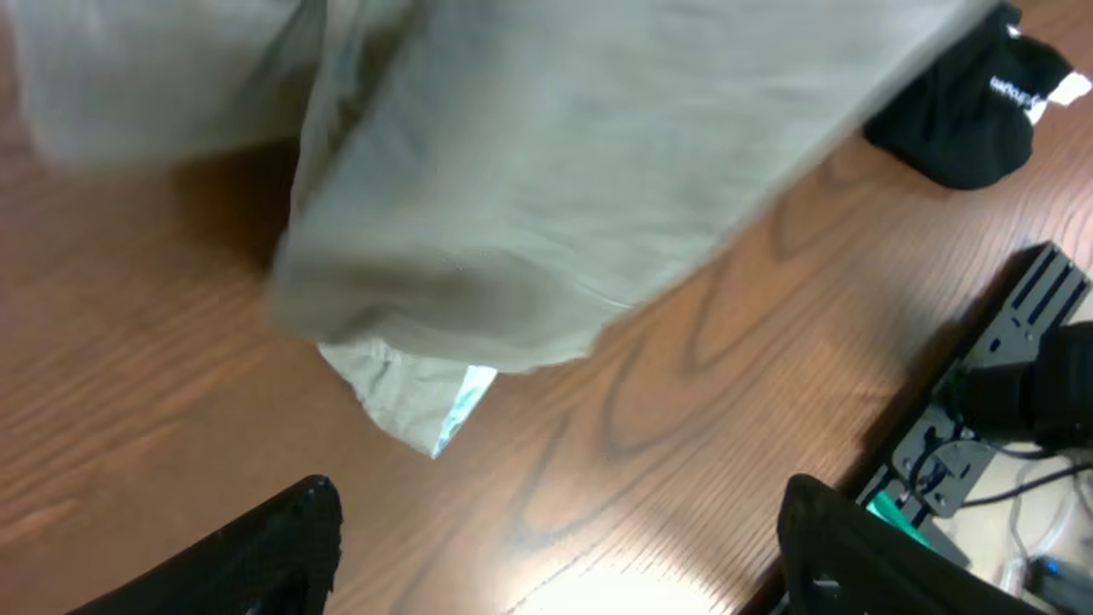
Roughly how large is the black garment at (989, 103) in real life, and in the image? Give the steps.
Actual size: about 17.3 cm
Edges: (917, 168), (1052, 47)
Apparent size = sqrt((1052 - 917)^2 + (168 - 47)^2) = 181 px
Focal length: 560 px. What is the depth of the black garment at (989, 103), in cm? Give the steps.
Depth = focal length * actual size / apparent size = 560 * 17.3 / 181 = 53.5 cm
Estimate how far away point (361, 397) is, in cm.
39.8
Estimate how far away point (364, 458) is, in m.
0.40
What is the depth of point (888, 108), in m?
0.52
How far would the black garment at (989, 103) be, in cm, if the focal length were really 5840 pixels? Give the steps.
Depth = focal length * actual size / apparent size = 5840 * 17.3 / 181 = 558.2 cm
